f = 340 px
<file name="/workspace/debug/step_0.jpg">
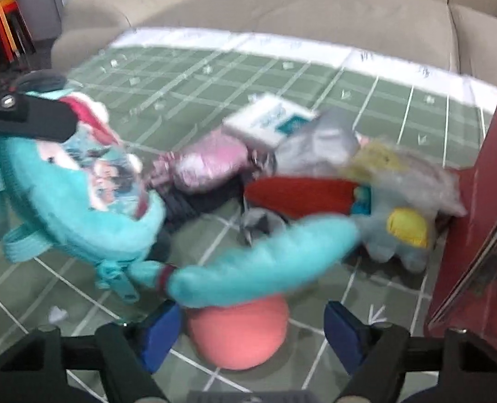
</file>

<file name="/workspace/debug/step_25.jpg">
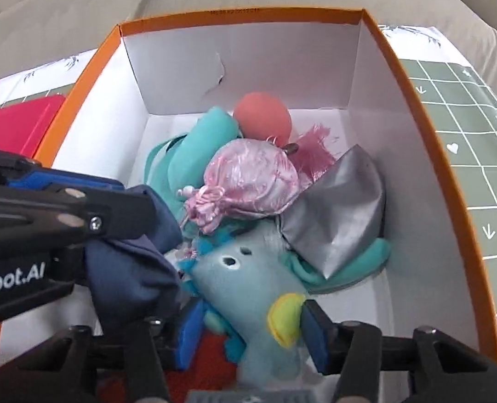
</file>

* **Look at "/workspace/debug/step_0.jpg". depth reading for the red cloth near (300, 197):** 22.2 cm
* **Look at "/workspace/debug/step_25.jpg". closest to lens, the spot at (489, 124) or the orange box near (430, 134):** the orange box near (430, 134)
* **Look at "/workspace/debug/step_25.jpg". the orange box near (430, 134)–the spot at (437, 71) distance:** 30.4 cm
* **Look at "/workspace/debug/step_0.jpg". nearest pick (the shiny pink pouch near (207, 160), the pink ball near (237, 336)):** the pink ball
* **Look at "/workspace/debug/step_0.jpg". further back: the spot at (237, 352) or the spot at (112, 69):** the spot at (112, 69)
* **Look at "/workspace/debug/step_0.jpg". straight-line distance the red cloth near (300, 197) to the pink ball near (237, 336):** 10.3 cm
